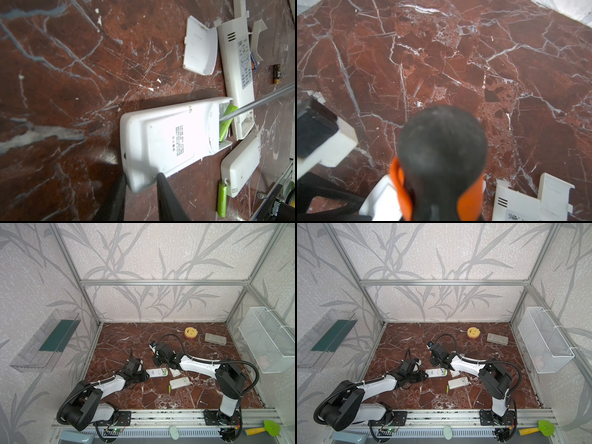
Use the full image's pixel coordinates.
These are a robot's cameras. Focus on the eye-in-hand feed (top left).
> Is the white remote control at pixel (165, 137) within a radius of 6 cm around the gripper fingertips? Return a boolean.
True
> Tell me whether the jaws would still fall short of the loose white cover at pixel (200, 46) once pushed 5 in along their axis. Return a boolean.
False
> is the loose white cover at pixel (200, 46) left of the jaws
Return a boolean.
False
